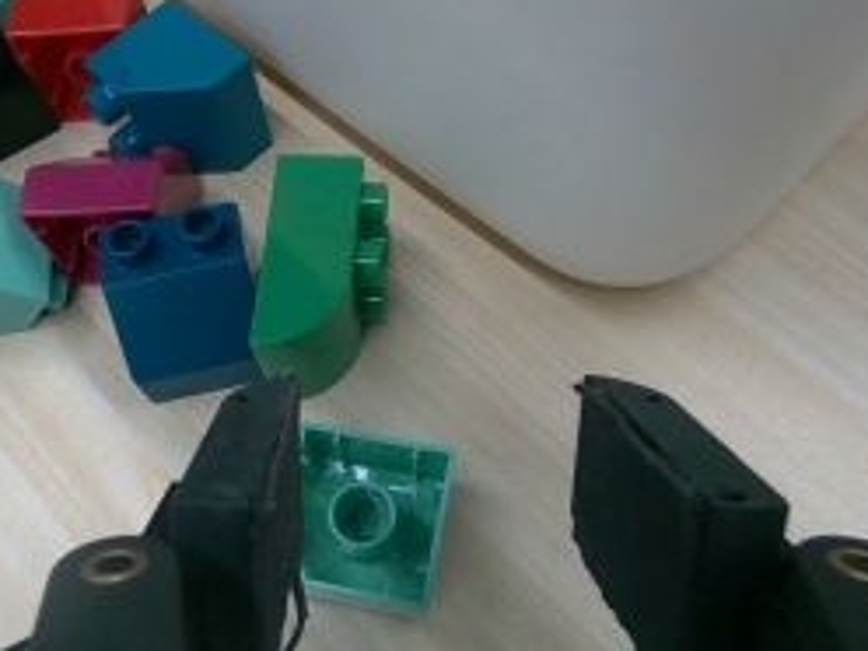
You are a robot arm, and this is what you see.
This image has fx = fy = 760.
- Which direction, right or left, is a sideways-moving arm going if it passes over the red block near <71, 12> before the green curved brick near <327, 253>? Return JSON.
- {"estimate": "right"}
- Moving a pointer leftward across the image, is the red block near <71, 12> reached after the green curved brick near <327, 253>? Return JSON.
- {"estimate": "yes"}
